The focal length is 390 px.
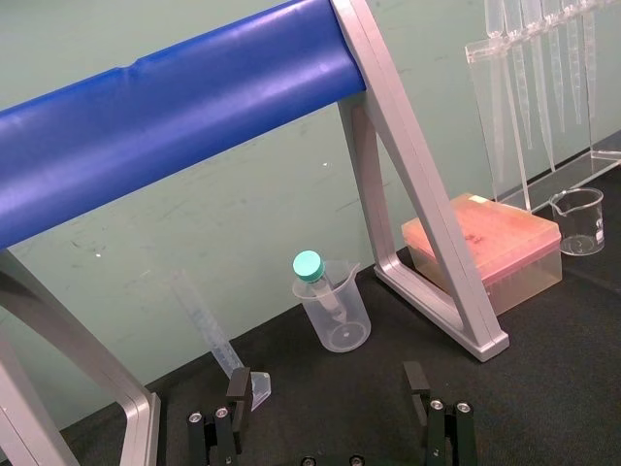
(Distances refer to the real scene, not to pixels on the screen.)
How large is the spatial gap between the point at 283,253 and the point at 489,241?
470 mm

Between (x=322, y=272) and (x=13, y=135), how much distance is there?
0.712 feet

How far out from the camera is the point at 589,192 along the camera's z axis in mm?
302

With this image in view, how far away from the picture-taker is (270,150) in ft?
2.134

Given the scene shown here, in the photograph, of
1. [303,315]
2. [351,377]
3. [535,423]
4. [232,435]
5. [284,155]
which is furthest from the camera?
[284,155]

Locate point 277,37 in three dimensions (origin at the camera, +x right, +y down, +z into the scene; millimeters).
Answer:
(-23, -123, 241)

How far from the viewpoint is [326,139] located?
66.8 centimetres

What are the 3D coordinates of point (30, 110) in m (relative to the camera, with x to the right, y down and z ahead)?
(-0.165, -0.072, 0.222)

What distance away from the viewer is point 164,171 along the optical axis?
0.238m

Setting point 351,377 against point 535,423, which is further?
point 351,377

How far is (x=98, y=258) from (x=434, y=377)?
57.5 cm

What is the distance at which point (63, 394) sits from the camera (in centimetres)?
71.1

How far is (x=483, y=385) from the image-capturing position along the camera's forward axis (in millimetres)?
257

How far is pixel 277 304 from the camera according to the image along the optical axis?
75.6cm

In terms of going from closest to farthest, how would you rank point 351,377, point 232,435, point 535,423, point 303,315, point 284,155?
point 232,435 < point 535,423 < point 351,377 < point 303,315 < point 284,155

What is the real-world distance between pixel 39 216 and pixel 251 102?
0.146 m

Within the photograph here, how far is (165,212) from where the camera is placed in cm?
63.9

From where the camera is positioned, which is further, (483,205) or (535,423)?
(483,205)

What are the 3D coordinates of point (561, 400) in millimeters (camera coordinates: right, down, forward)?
(147, 99, 226)

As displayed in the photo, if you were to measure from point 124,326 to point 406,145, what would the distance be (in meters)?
0.644

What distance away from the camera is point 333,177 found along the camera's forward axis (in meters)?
0.696

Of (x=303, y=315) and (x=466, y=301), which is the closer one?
(x=466, y=301)

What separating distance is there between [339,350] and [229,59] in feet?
0.825
